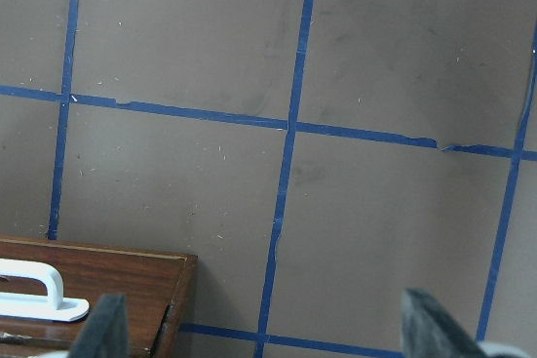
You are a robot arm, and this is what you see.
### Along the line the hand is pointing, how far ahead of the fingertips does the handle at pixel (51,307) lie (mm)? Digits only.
198

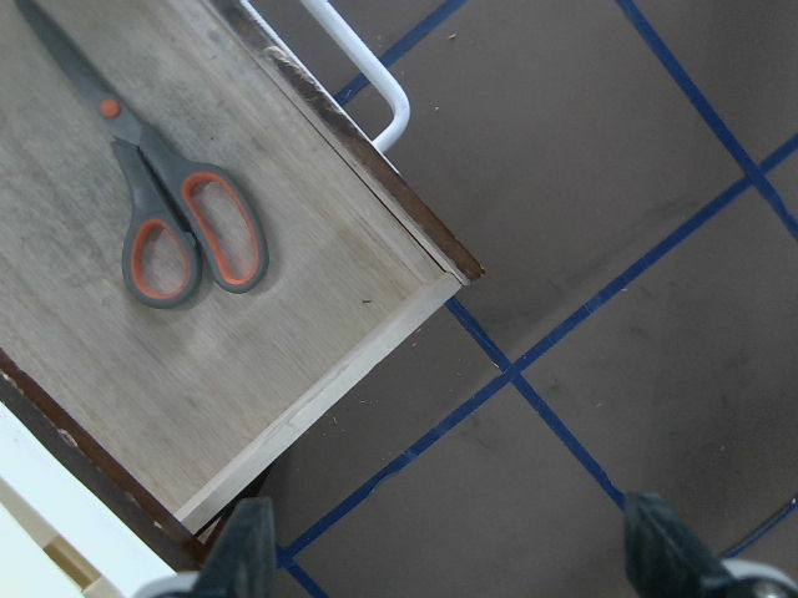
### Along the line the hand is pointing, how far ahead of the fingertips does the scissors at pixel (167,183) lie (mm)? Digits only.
155

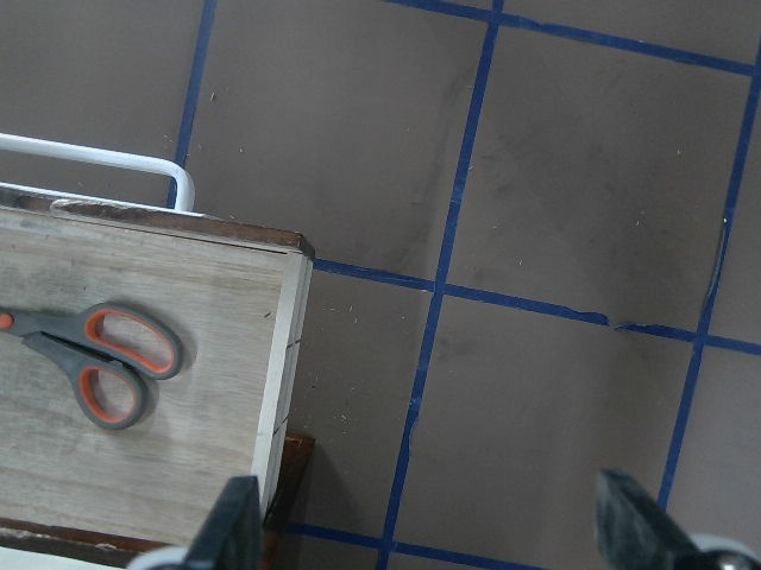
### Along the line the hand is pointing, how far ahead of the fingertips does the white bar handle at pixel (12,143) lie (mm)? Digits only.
187

